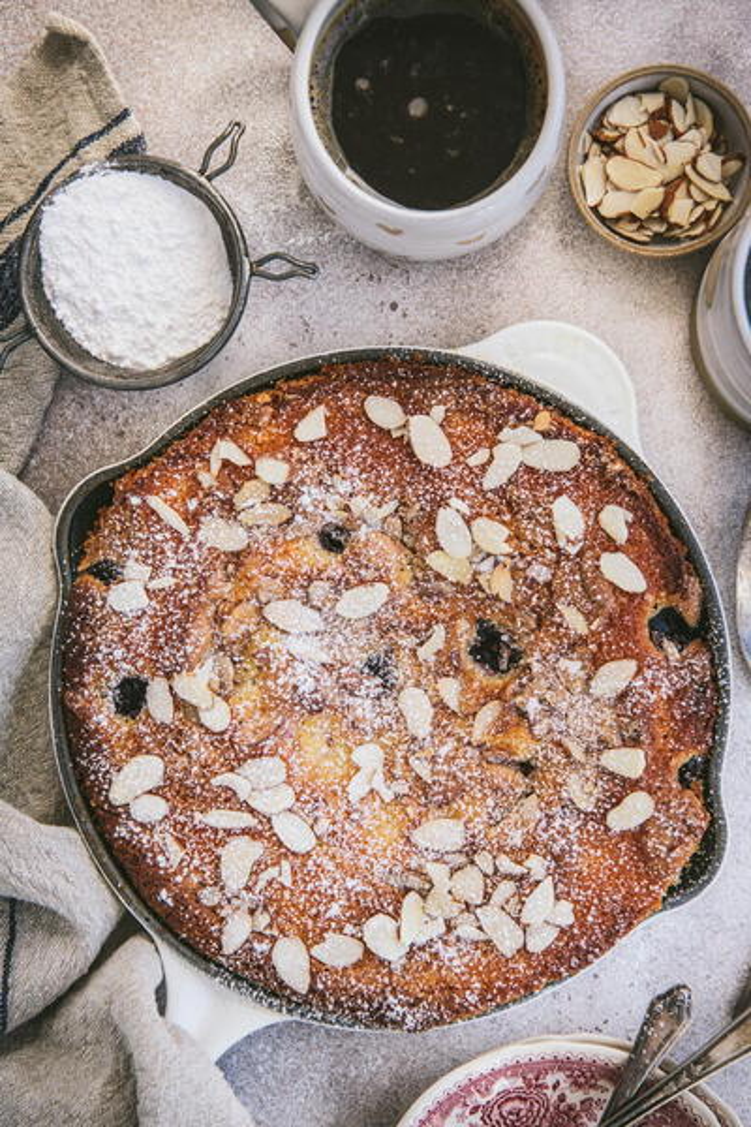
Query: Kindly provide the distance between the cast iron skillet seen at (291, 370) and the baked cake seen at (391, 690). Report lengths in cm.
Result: 12.9cm
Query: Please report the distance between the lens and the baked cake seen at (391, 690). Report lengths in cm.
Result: 60.2cm
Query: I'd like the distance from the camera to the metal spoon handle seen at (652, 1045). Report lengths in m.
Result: 0.617m
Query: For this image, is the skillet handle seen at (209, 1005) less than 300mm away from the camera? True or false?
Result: False
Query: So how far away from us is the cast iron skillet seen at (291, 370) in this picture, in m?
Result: 0.608m
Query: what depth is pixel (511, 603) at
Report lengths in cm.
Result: 59.5cm
